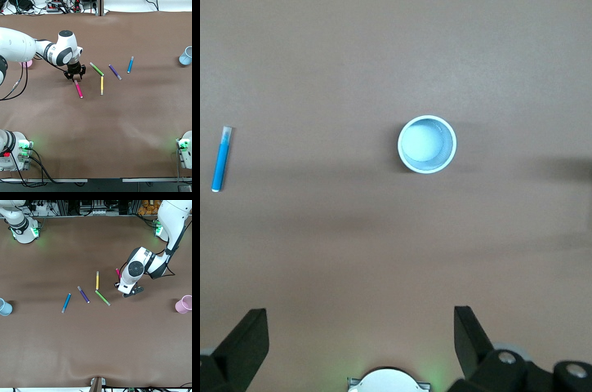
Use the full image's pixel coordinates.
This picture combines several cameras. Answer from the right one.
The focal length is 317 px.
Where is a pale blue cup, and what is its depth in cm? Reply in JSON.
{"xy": [427, 145], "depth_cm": 57.6}
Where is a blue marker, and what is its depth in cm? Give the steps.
Position in the image: (221, 159)
Edges: (215, 192), (228, 127)
Size in pixels = sqrt((228 - 215)^2 + (192 - 127)^2) = 66 px
Real size ≈ 13.0 cm
Depth = focal length * real size / size in pixels = 317 * 13.0 / 66 = 62.4 cm
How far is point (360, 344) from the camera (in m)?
0.695
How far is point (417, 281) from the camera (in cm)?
65.0
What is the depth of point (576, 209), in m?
0.592
